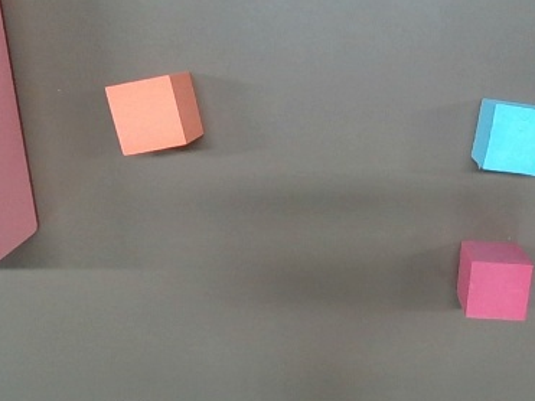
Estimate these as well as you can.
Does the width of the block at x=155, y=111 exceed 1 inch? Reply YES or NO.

YES

